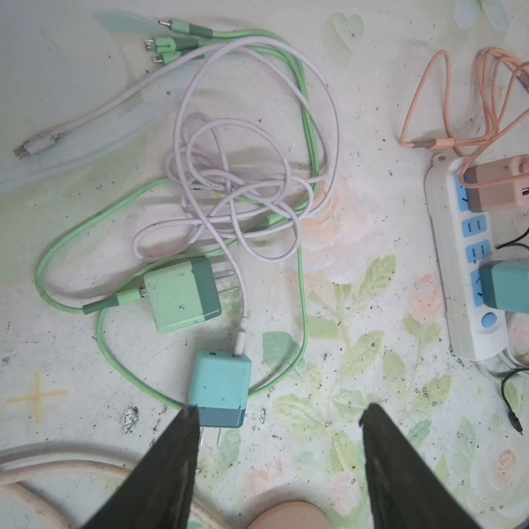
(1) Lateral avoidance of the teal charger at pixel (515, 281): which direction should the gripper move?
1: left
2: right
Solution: 1
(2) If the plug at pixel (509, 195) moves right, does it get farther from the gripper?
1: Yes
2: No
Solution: 1
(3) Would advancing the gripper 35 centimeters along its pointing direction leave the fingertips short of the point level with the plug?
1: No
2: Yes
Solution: 1
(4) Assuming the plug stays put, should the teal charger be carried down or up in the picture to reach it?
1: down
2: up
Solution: 2
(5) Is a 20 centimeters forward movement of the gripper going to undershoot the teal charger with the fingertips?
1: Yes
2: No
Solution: 2
